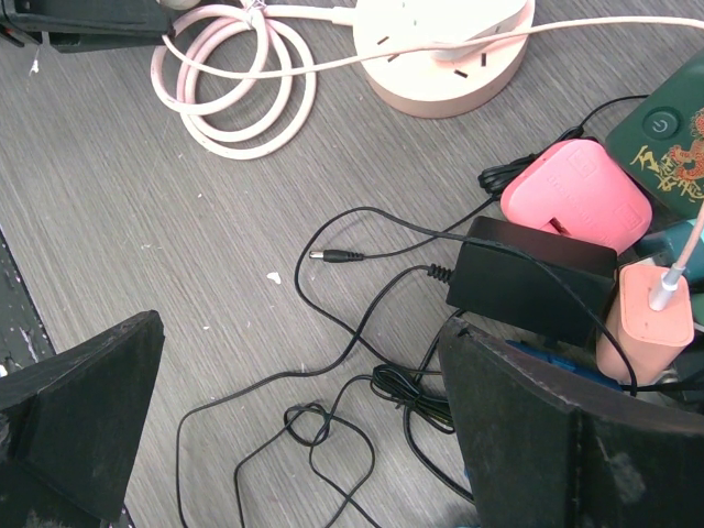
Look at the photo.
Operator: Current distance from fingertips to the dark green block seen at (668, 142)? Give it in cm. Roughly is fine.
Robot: Distance is 19cm.
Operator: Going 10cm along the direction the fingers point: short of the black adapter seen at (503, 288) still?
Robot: Nope
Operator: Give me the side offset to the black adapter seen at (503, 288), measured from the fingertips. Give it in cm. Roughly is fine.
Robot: Maybe 10cm to the right.
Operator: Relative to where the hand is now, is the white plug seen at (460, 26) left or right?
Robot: It's right for the white plug seen at (460, 26).
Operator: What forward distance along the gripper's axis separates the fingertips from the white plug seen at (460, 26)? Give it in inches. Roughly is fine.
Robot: 7in.
